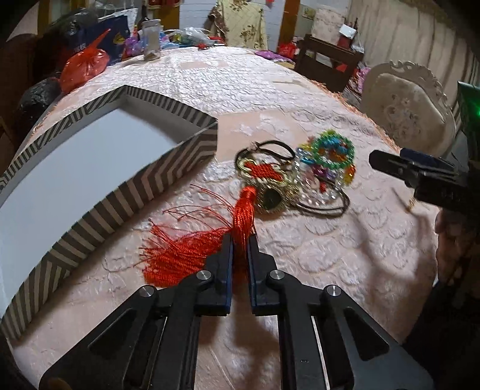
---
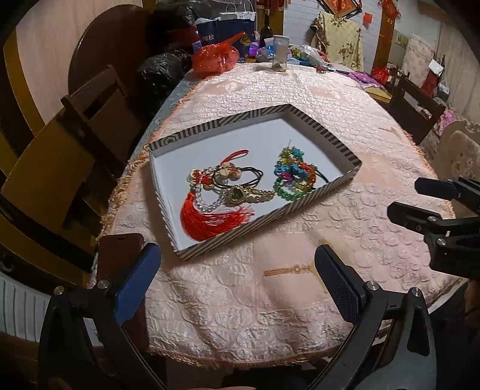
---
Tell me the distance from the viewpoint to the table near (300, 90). 54.7 cm
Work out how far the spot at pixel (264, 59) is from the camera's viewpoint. 78.0 cm
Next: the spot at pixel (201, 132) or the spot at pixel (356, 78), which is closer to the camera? the spot at pixel (201, 132)
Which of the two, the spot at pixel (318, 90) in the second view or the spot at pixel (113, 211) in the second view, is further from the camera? the spot at pixel (318, 90) in the second view
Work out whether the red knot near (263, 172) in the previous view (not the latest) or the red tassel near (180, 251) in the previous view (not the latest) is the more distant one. the red knot
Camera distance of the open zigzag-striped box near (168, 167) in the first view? 13.9 cm
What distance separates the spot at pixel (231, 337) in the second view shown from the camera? 16.8 cm
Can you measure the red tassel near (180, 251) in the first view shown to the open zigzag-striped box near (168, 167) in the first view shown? 6.6 cm
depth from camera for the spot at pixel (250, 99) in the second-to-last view 28.9 cm
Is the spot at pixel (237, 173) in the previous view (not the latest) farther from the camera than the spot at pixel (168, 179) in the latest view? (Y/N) N
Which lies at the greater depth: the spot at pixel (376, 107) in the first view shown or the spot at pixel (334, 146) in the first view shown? the spot at pixel (376, 107) in the first view shown
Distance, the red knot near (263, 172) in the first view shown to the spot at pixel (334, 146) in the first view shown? 10.9 cm
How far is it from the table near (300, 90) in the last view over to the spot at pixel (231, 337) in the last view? 69.7 cm
